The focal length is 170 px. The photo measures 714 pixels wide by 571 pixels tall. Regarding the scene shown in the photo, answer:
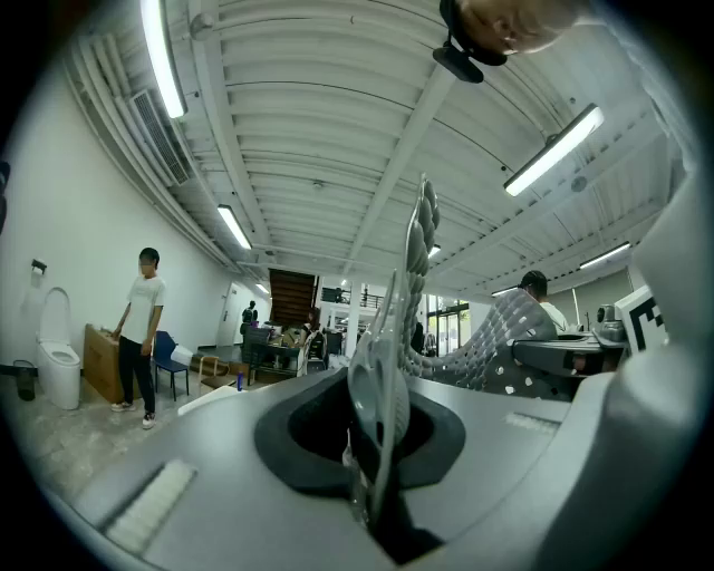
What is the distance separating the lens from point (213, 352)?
3.25 meters

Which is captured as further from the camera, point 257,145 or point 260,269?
point 260,269

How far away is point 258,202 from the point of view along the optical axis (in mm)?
2062

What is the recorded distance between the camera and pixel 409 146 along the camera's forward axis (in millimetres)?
1136

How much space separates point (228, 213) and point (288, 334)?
262.2 cm

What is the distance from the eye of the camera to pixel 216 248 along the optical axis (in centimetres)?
276.4

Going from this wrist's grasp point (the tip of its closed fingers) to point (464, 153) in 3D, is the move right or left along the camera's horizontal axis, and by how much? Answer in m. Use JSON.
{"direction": "right", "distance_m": 1.004}

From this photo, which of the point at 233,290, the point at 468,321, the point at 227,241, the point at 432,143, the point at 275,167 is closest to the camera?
the point at 432,143

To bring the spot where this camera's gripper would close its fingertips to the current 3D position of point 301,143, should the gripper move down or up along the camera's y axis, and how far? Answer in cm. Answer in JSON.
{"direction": "up", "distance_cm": 139.1}

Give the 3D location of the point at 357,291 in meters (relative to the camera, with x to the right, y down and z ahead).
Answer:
(0.025, 0.197, 4.070)

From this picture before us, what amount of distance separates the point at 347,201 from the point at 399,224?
2.811 ft

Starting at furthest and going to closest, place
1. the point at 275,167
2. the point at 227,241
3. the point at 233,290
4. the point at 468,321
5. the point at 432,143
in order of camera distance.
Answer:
the point at 468,321 > the point at 233,290 > the point at 227,241 > the point at 275,167 > the point at 432,143

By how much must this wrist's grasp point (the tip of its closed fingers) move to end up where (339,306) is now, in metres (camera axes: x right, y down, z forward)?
(-0.454, 0.548, 4.306)

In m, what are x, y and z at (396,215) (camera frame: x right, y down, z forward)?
(0.555, -0.942, 2.203)

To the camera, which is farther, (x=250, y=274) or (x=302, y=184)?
(x=250, y=274)

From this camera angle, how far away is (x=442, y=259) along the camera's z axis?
319.1cm

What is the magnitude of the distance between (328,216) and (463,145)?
188.4 cm

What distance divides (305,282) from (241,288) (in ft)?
7.03

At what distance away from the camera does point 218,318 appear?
375.7 centimetres

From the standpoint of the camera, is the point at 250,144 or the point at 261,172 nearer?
the point at 250,144

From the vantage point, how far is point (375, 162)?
146.7 centimetres

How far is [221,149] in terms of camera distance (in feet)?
3.56

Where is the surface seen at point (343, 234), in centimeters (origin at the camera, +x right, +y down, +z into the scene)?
(-22.8, -83.0, 277.8)

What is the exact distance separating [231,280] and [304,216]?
11.162ft

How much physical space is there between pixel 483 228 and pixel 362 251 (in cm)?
215.9

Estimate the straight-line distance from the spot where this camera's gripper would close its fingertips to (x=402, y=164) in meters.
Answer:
1.71

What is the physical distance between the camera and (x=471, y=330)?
4862 mm
